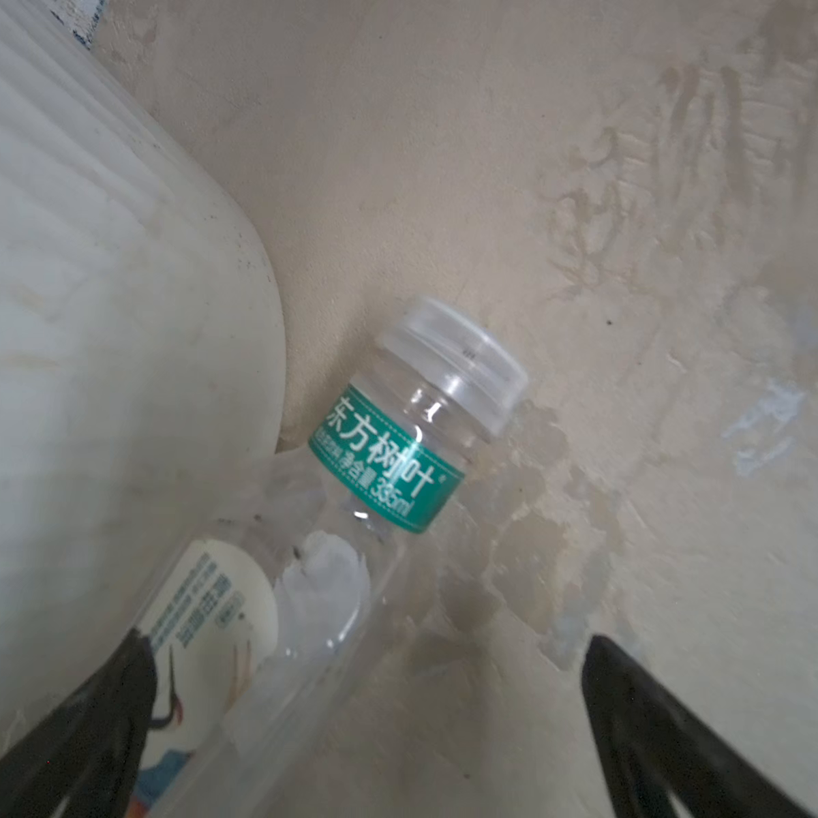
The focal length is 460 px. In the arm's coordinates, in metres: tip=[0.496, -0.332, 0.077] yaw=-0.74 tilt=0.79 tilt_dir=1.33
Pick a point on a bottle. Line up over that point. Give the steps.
Bottle: pixel (273, 615)
Spot straight below the gripper: (439, 605)
Error right in the picture ≈ -0.020 m
Error up in the picture ≈ 0.007 m (as if seen from straight overhead; perspective puts the point's pixel below the landing spot)
Picture right, in the arm's axes = (cos(yaw), sin(yaw)) = (cos(-0.74), sin(-0.74)) = (0.738, -0.674)
Picture up, in the arm's axes = (-sin(yaw), cos(yaw)) = (0.674, 0.738)
Move = error right × picture right + error up × picture up = -0.020 × (0.738, -0.674) + 0.007 × (0.674, 0.738) = (-0.010, 0.019) m
New position = tip + move = (0.496, -0.332) + (-0.010, 0.019) = (0.486, -0.313) m
Length of the move = √((-0.010)² + 0.019²) = 0.021 m
Already lined up (within 0.02 m)? 0.021 ≥ 0.02, so no
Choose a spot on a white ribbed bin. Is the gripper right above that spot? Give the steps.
White ribbed bin: pixel (13, 330)
Spot straight below the gripper: (439, 605)
Error right in the picture ≈ -0.035 m
Error up in the picture ≈ 0.055 m
Picture right, in the arm's axes = (cos(yaw), sin(yaw)) = (cos(-0.74), sin(-0.74)) = (0.738, -0.674)
Picture up, in the arm's axes = (-sin(yaw), cos(yaw)) = (0.674, 0.738)
Move = error right × picture right + error up × picture up = -0.035 × (0.738, -0.674) + 0.055 × (0.674, 0.738) = (0.011, 0.064) m
New position = tip + move = (0.496, -0.332) + (0.011, 0.064) = (0.507, -0.268) m
Length of the move = √(0.011² + 0.064²) = 0.065 m
Lined up (within 0.02 m)? 0.065 ≥ 0.02, so no
